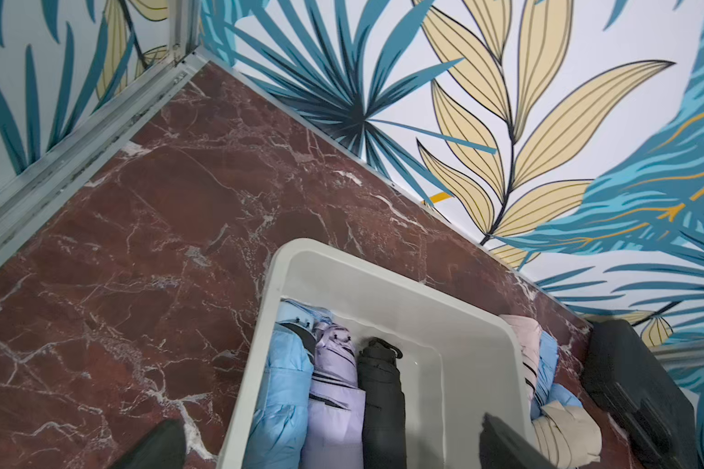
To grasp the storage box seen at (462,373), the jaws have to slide right.
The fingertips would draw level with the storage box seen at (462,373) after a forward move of twenty-two centimetres.
